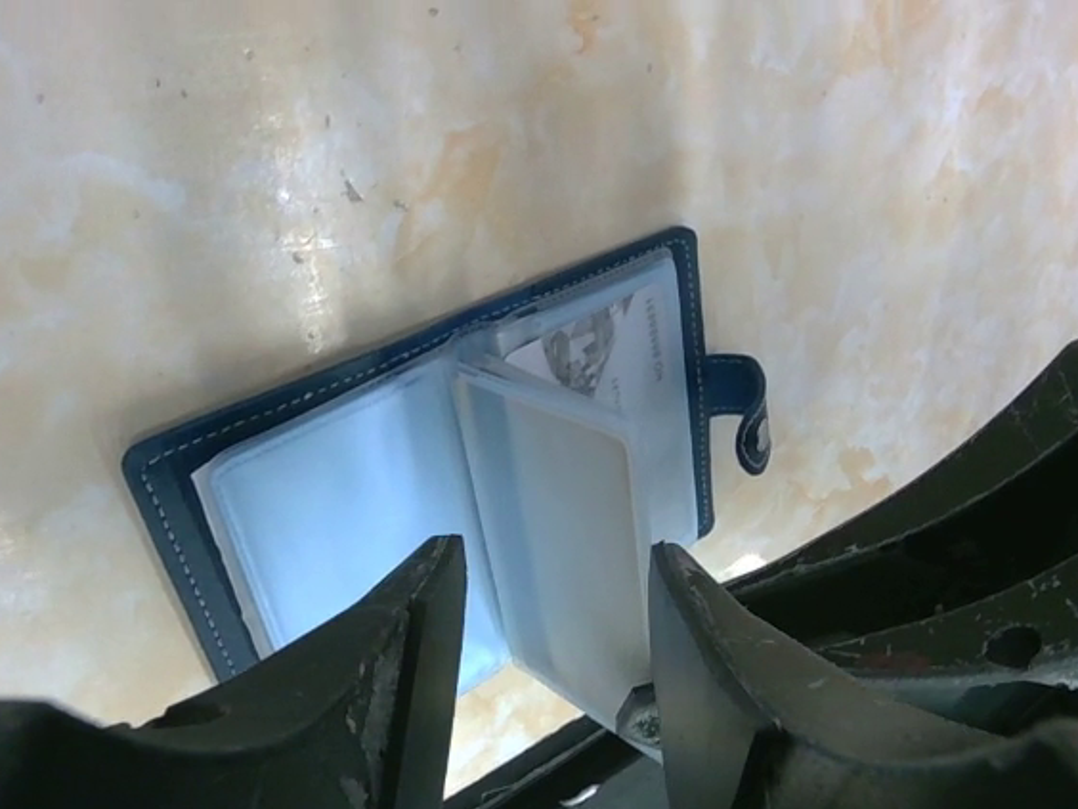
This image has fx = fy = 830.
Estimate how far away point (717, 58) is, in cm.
22.1
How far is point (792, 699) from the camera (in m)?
0.079
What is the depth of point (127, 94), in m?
0.140
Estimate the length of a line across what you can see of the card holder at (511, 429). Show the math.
True span ≈ 9.4 cm
Edge pixels: (408, 337), (547, 681)
Span in the image = √((547 − 408)² + (681 − 337)²) = 371 px
